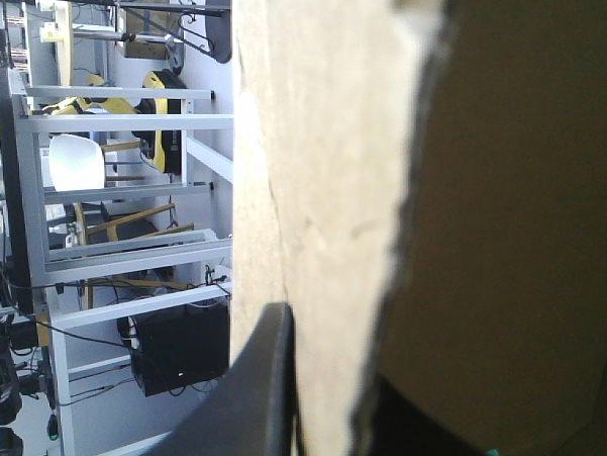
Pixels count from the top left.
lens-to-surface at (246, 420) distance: 0.07 metres.
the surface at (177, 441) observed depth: 0.07 metres.
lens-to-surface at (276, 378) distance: 0.08 metres.
